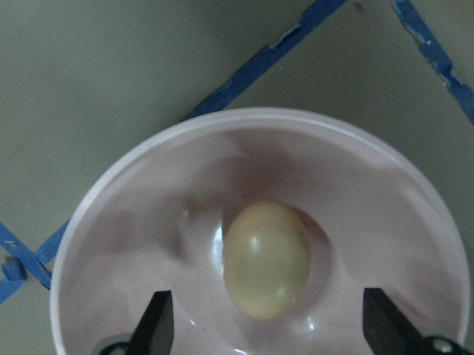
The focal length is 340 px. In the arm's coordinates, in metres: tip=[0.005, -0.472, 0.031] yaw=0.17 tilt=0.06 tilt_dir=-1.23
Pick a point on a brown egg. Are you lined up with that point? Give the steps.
Brown egg: pixel (266, 259)
Going straight down, the gripper lands at: (265, 301)
Error right in the picture ≈ 0.000 m
Error up in the picture ≈ 0.024 m
Picture right, in the arm's axes = (cos(yaw), sin(yaw)) = (cos(0.17), sin(0.17)) = (0.986, 0.169)
Picture up, in the arm's axes = (-sin(yaw), cos(yaw)) = (-0.169, 0.986)
Move = error right * picture right + error up * picture up = 0.000 * (0.986, 0.169) + 0.024 * (-0.169, 0.986) = (-0.004, 0.024) m
New position = tip + move = (0.005, -0.472) + (-0.004, 0.024) = (0.001, -0.448) m
Length of the move = sqrt((-0.004)^2 + 0.024^2) = 0.024 m
Lined up (within 0.02 m)? 0.024 >= 0.02, so no
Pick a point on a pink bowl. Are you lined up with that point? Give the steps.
Pink bowl: pixel (147, 185)
Going straight down, the gripper lands at: (265, 301)
Error right in the picture ≈ -0.048 m
Error up in the picture ≈ 0.059 m
Picture right, in the arm's axes = (cos(yaw), sin(yaw)) = (cos(0.17), sin(0.17)) = (0.986, 0.169)
Picture up, in the arm's axes = (-sin(yaw), cos(yaw)) = (-0.169, 0.986)
Move = error right * picture right + error up * picture up = -0.048 * (0.986, 0.169) + 0.059 * (-0.169, 0.986) = (-0.057, 0.050) m
New position = tip + move = (0.005, -0.472) + (-0.057, 0.050) = (-0.052, -0.422) m
Length of the move = sqrt((-0.057)^2 + 0.050^2) = 0.076 m
Lined up (within 0.02 m)? 0.076 >= 0.02, so no
